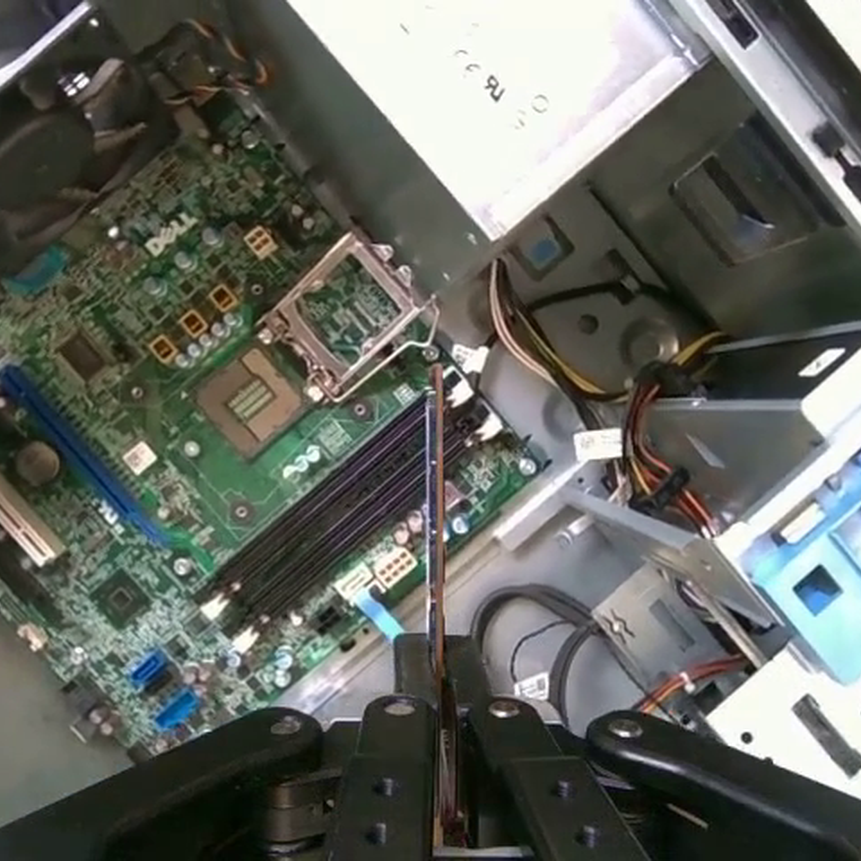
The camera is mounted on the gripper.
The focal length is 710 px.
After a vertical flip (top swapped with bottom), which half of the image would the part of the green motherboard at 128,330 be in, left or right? left
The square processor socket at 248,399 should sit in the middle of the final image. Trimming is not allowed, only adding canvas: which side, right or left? left
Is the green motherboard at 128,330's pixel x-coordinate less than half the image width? yes
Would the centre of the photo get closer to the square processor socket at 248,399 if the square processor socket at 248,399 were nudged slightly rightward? yes
